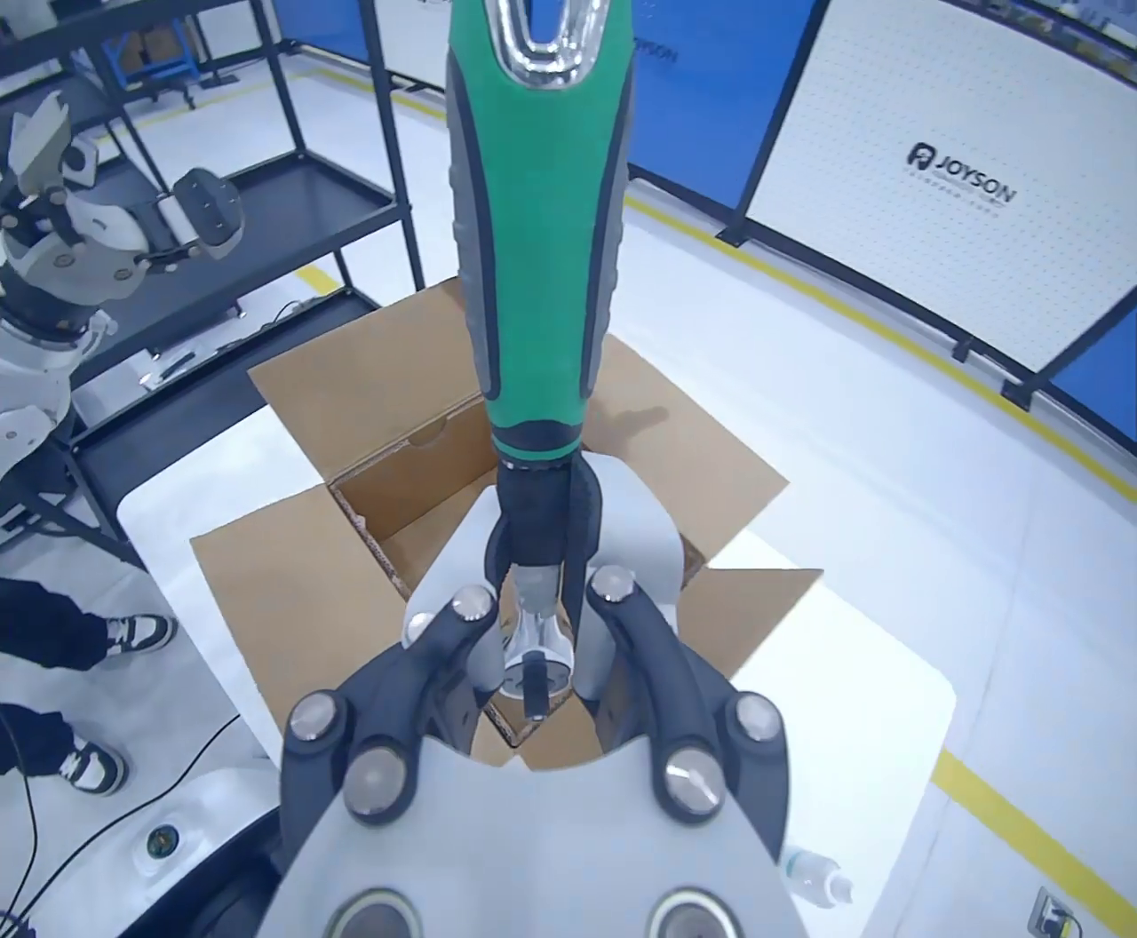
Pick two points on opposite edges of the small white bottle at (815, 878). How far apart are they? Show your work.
Real span: about 3.8 cm
Endpoints: (807, 901), (825, 856)
Span in pixels = sqrt((825 - 807)^2 + (901 - 856)^2) = 48 px
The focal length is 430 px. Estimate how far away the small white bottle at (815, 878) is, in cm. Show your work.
Distance from the camera = focal length * real span / span in pixels = 430 * 3.8 / 48 = 34.0 cm
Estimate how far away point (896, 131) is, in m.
1.509
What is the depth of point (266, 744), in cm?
42.4
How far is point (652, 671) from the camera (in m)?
0.070
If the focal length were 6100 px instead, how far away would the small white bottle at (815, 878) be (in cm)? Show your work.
Distance from the camera = focal length * real span / span in pixels = 6100 * 3.8 / 48 = 482.9 cm
